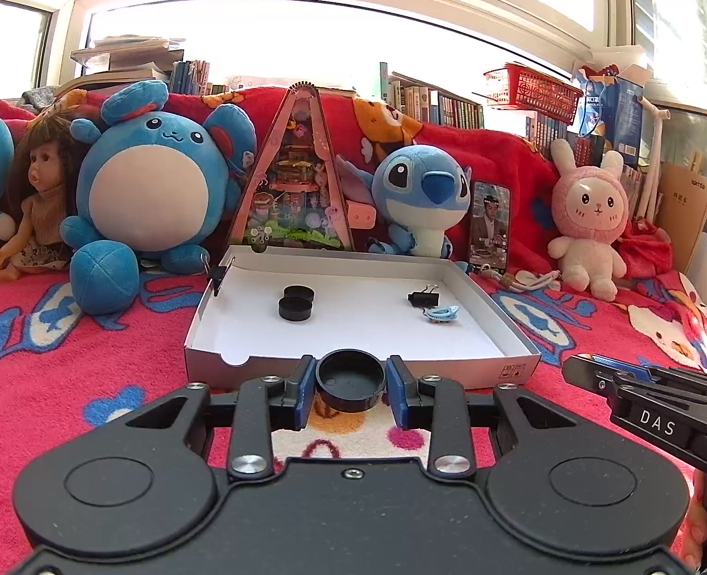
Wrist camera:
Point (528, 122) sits 566 millimetres from the camera.
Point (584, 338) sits 392 millimetres from the camera.
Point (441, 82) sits 591 millimetres from the camera.
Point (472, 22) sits 597 millimetres from the camera.
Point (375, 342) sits 330 millimetres from the camera.
